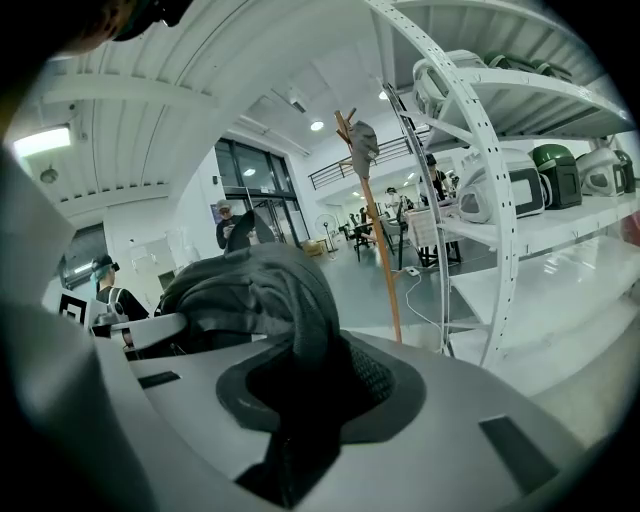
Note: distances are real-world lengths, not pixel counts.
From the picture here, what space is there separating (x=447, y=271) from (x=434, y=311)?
50.2 centimetres

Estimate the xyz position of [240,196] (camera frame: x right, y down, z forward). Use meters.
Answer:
(-2.263, -1.659, 3.672)

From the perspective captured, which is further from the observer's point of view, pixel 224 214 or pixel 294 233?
pixel 294 233

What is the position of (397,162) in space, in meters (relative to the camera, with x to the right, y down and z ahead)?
(2.934, -3.710, 4.990)

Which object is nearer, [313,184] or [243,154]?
[243,154]

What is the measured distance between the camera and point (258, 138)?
3.904 metres

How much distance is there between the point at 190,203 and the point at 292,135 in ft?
14.718

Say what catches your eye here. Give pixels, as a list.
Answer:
- backpack (254, 291)
- coat rack (376, 240)

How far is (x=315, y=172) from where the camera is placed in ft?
20.189

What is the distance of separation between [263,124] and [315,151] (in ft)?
9.336

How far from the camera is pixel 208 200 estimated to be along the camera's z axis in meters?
2.691

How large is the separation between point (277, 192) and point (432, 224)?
488.1 cm

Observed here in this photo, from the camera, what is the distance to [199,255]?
2429 millimetres

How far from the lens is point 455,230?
1.597 feet

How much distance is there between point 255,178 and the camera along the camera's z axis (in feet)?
14.076

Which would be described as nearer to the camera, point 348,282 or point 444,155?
point 348,282

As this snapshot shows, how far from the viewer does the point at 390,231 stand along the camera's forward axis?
6.564 feet

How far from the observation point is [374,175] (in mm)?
5461
